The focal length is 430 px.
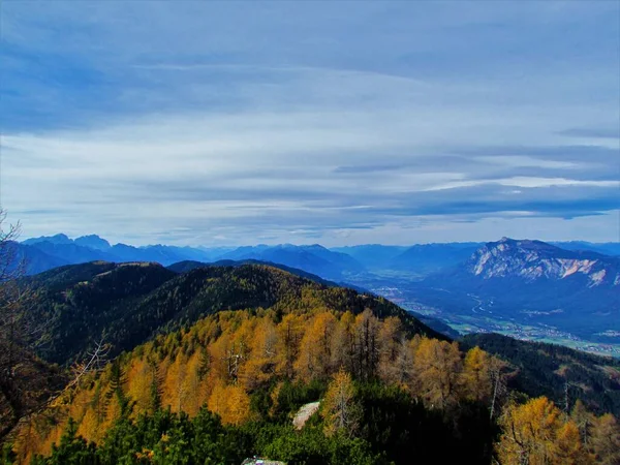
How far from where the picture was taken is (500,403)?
3049 inches

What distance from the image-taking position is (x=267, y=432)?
1585 inches

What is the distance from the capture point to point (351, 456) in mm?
32156

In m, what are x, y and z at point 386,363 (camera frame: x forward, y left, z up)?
(77.94, -14.07, -23.89)

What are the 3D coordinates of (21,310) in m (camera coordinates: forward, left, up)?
(23.16, 15.68, -4.24)

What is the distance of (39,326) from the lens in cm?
2388

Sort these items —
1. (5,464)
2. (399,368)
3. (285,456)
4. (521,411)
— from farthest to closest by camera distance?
1. (399,368)
2. (521,411)
3. (285,456)
4. (5,464)

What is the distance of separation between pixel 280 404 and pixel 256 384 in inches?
589

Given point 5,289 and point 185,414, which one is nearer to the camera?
point 5,289

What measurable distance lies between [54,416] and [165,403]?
5741 centimetres

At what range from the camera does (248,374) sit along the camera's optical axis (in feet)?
235

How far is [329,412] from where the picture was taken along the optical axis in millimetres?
47625

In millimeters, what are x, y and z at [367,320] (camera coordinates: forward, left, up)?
(77250, -10389, -16004)

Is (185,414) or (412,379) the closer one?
(185,414)

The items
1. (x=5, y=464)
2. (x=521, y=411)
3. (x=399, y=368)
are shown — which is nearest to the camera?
(x=5, y=464)

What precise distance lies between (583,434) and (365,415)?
5716cm

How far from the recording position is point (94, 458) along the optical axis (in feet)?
79.5

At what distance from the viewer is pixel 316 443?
112ft

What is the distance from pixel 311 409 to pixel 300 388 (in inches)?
232

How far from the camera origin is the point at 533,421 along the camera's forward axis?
59.6 m

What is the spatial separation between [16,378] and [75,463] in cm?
581

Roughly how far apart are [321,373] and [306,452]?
1581 inches

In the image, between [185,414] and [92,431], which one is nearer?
[185,414]
